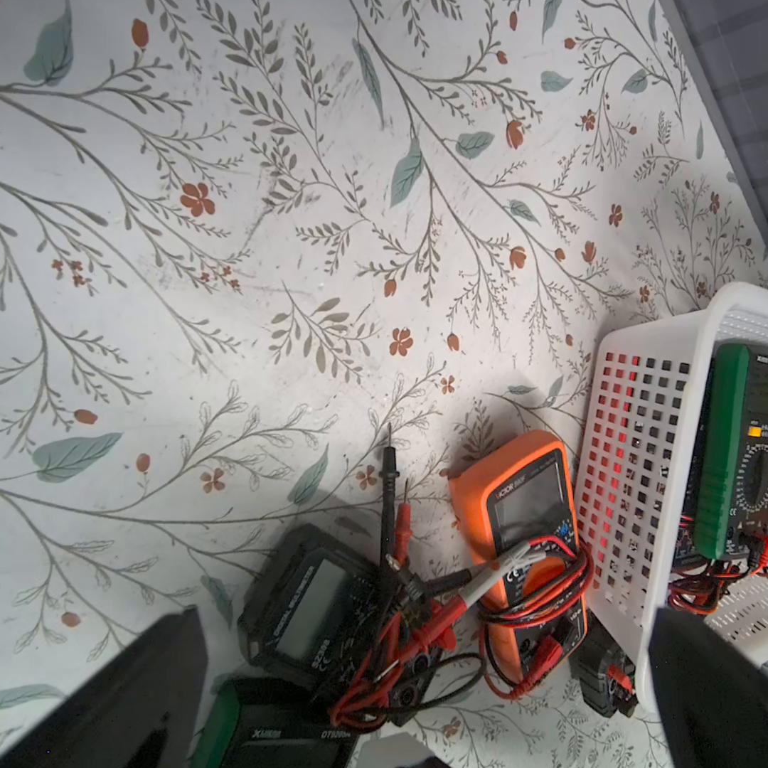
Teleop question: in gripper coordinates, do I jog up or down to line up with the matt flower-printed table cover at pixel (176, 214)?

Shift up.

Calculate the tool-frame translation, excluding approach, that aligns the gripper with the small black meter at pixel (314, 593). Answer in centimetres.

Move 5.5 cm left and 12.3 cm down.

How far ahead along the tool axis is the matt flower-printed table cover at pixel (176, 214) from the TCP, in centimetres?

Around 16.1 cm to go.

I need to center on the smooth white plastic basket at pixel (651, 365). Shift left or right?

The smooth white plastic basket at pixel (651, 365)? right.

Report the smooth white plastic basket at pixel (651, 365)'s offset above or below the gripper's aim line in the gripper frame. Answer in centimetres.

Move the gripper 5.7 cm down.

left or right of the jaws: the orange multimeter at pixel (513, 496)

Right, no doubt.

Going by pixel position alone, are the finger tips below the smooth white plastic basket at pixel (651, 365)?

Yes.

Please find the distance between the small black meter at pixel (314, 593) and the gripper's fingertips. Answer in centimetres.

Roughly 17.3 cm.

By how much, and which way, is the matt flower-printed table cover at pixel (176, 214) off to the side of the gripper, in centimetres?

Probably 11.0 cm left.

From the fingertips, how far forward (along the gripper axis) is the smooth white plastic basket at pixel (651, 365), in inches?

Close to 8.9 in.

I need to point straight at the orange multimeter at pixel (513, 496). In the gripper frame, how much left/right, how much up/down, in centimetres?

Go 5.9 cm right and 11.6 cm down.

